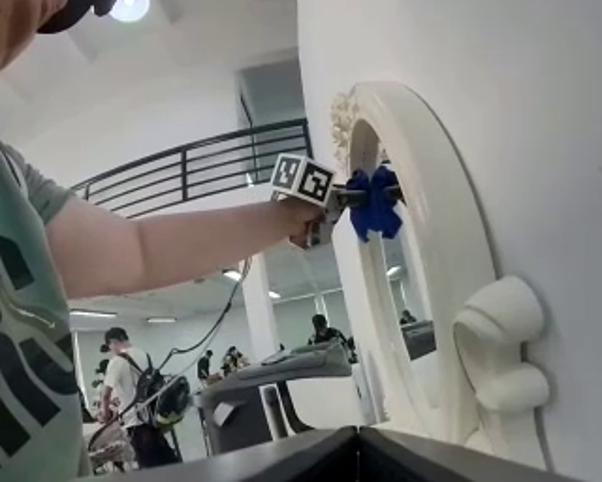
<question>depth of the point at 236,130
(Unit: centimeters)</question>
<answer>It's 359.3 cm away.</answer>
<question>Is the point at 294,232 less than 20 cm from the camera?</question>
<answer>no</answer>
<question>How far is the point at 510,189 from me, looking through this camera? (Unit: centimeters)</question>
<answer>Somewhere near 16.8 cm.</answer>
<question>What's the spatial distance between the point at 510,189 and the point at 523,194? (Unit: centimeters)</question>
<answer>Best guess: 1.5 cm.</answer>
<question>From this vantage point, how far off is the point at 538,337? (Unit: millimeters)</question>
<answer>Its depth is about 146 mm.</answer>
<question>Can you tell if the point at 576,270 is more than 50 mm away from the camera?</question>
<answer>yes</answer>
